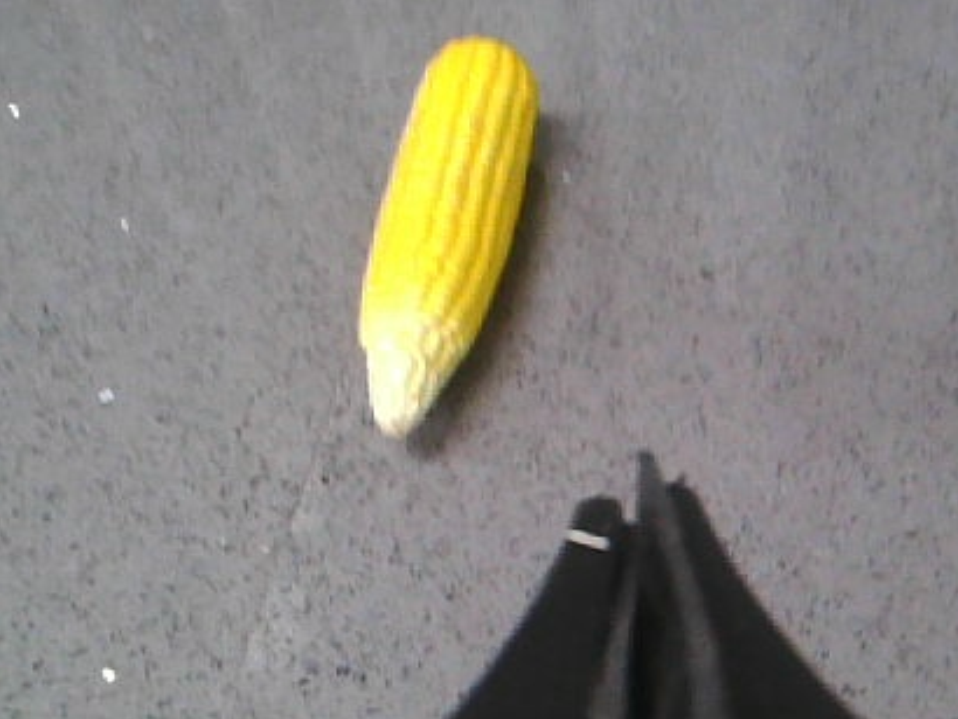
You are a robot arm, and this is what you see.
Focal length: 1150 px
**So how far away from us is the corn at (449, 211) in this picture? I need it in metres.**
That's 0.390 m.

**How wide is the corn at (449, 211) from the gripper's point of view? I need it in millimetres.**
I'd estimate 46 mm.

